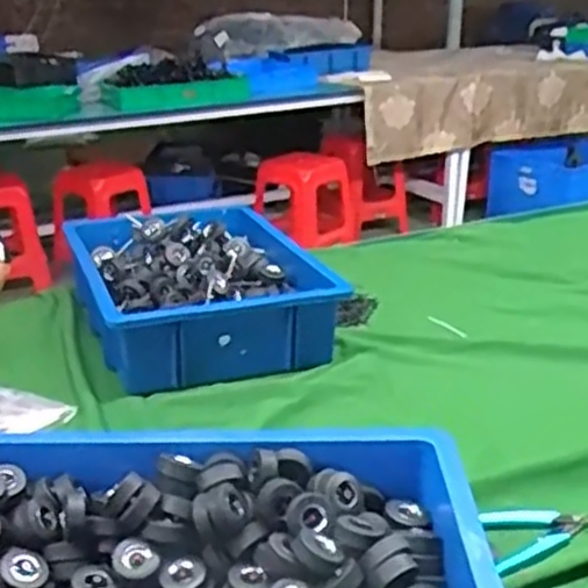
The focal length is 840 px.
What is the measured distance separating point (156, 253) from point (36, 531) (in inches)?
22.76

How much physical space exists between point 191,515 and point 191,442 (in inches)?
2.90

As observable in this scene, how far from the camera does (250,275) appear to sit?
1128 millimetres

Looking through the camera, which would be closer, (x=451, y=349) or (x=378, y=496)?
(x=378, y=496)

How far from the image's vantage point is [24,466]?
0.68m

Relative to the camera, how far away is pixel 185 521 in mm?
641

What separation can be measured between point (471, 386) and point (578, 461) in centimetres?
19.6

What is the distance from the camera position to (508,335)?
45.01 inches

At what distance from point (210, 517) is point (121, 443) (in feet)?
0.36

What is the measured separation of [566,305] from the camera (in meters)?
1.23

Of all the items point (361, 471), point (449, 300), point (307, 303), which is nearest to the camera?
point (361, 471)

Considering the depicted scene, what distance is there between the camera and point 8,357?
3.740ft

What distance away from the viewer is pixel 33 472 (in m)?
0.68

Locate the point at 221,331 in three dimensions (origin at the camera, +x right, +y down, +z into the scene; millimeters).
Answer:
(-85, 44, 981)

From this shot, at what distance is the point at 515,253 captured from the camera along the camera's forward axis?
4.654ft

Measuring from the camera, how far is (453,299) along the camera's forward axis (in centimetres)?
126.4

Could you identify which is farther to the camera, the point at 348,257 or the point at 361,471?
the point at 348,257

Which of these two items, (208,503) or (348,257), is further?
(348,257)

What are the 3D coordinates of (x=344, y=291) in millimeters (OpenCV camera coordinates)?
(61, -3, 1021)

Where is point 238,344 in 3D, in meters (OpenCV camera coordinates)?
(-0.066, 0.061, 1.002)

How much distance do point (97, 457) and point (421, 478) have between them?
0.887 ft

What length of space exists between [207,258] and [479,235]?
1.870 ft

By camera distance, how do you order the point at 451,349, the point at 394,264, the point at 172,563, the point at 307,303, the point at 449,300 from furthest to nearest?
the point at 394,264
the point at 449,300
the point at 451,349
the point at 307,303
the point at 172,563
